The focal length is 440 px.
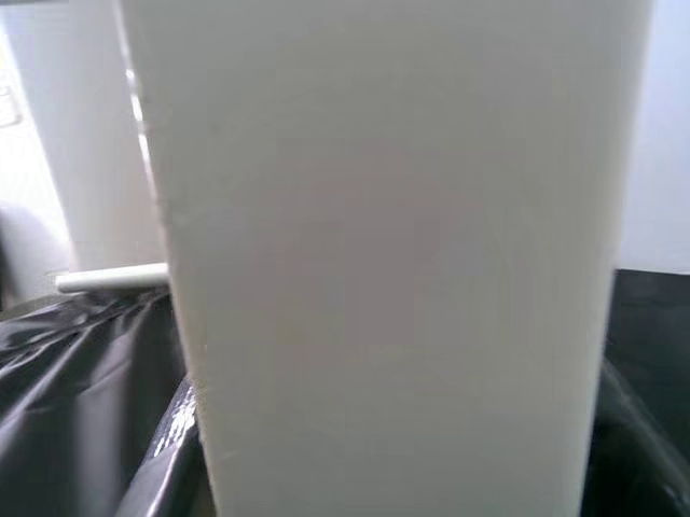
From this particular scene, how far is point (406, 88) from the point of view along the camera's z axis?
50mm

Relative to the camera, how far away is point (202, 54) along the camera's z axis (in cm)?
4.9

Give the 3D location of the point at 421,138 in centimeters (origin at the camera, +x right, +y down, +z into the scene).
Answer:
(0.9, -1.3, 5.2)

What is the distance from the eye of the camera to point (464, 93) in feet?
0.165

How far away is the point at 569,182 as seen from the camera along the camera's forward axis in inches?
2.09

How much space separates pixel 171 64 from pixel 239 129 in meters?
0.010

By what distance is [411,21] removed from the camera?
0.048 meters

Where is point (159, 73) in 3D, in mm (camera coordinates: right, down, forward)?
(-21, -20, 49)

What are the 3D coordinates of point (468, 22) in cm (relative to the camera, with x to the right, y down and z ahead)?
(1.3, -2.5, 4.8)

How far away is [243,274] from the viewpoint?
0.057 metres

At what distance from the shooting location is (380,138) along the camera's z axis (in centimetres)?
5.2

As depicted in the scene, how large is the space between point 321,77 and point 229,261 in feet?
0.083

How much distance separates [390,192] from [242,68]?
2.2 cm

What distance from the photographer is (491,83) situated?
5.0cm

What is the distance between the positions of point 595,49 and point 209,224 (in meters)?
0.049

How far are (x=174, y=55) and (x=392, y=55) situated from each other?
0.025 meters

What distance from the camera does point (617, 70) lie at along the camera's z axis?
4.9 cm
